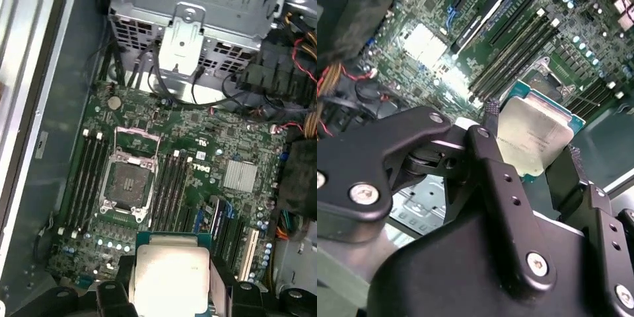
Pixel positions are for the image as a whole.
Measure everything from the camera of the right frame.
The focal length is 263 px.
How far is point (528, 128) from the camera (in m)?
0.143
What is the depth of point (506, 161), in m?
0.154
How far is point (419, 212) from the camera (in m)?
0.403
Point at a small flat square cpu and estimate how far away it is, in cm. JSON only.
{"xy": [540, 143], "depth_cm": 14.8}
